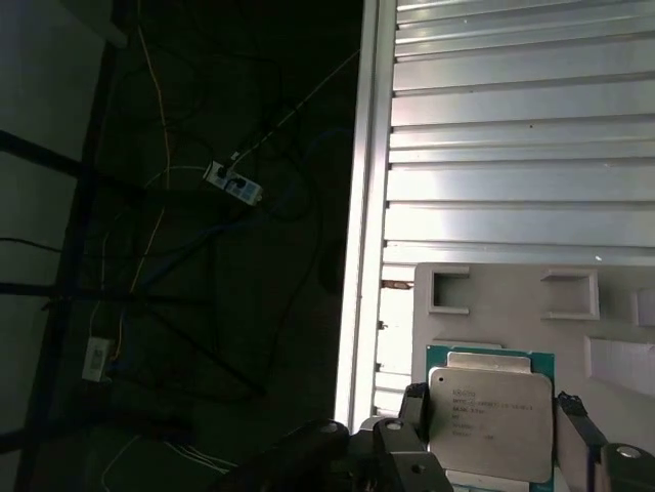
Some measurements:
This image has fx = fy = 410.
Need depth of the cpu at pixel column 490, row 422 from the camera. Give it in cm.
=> 14.9 centimeters
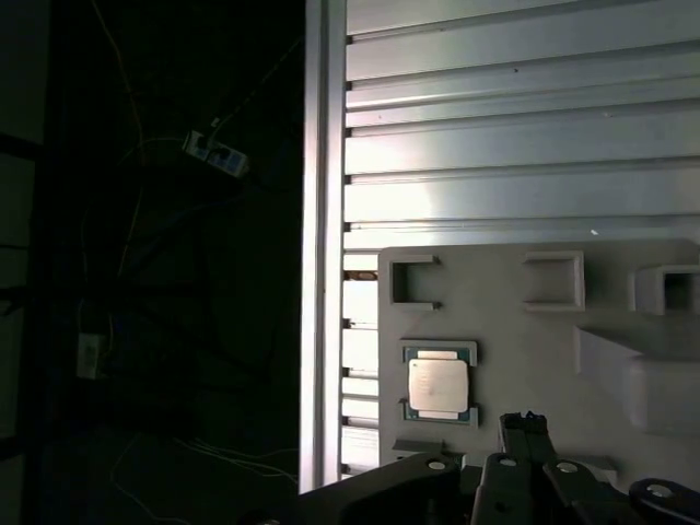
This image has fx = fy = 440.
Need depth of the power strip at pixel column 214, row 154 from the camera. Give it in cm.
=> 132.8 centimeters
